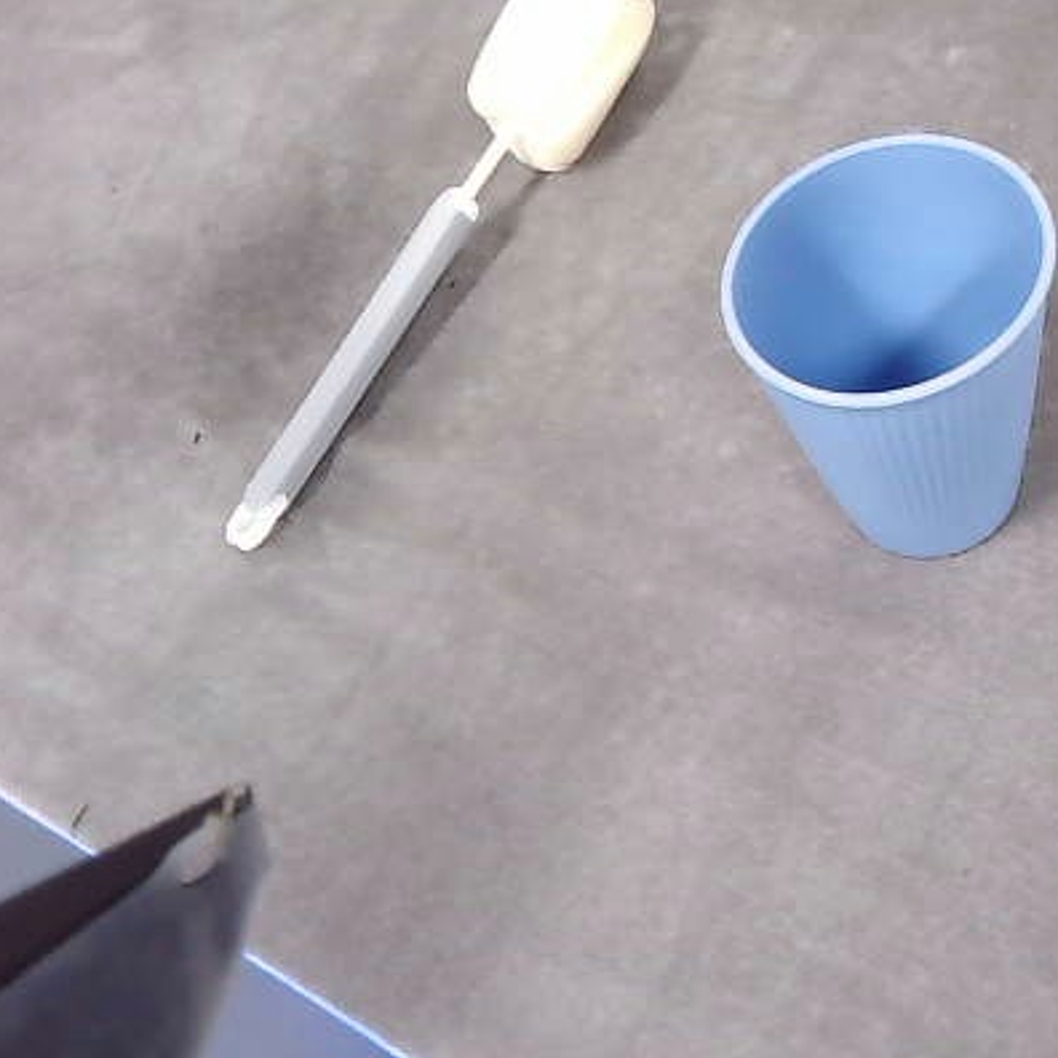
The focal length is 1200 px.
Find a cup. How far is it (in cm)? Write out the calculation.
Pixel: (891, 271)
Endpoints: (852, 517), (908, 134)
Apparent size = sqrt((908 - 852)^2 + (517 - 134)^2) = 387 px
Actual size: about 10.7 cm
Depth = focal length * actual size / apparent size = 1200 * 10.7 / 387 = 33.2 cm
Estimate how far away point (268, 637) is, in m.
0.44
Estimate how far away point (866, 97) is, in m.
0.47
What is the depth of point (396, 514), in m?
0.45
